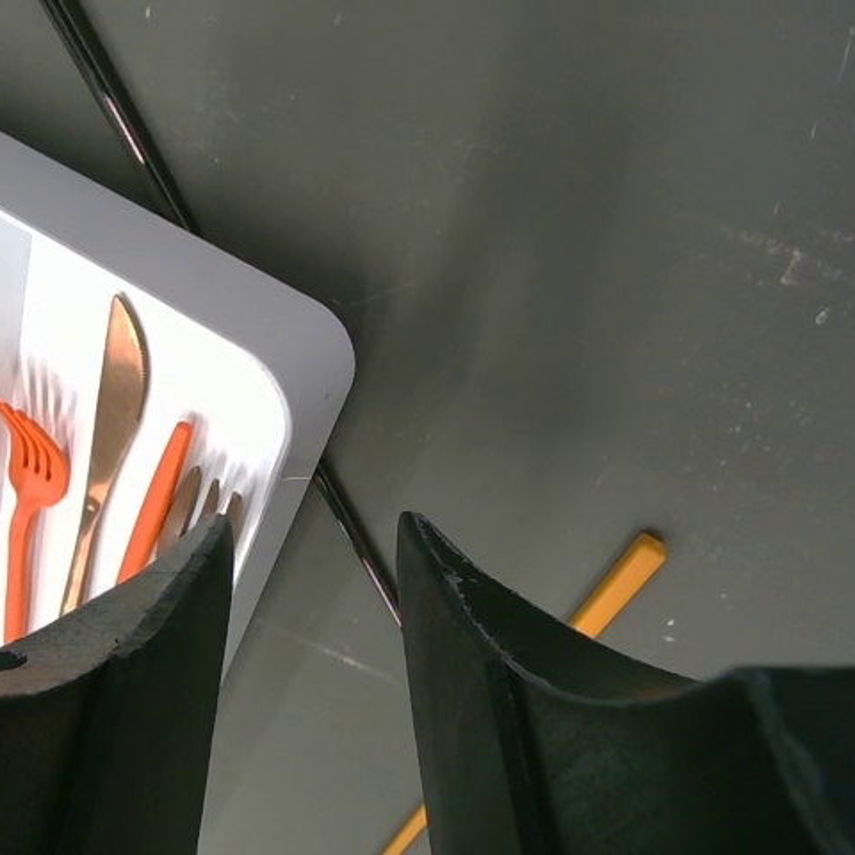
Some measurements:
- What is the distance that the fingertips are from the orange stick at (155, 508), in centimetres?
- I estimate 8 centimetres.
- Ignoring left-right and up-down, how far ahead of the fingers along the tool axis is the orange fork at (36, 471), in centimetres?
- Close to 6 centimetres.
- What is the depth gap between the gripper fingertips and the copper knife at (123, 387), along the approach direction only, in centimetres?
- That'd be 6 centimetres.
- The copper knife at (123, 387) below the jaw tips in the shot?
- No.
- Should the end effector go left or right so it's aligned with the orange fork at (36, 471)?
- The orange fork at (36, 471)? left.
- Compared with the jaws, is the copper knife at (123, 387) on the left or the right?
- Left, no doubt.
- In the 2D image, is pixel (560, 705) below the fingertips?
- Yes.
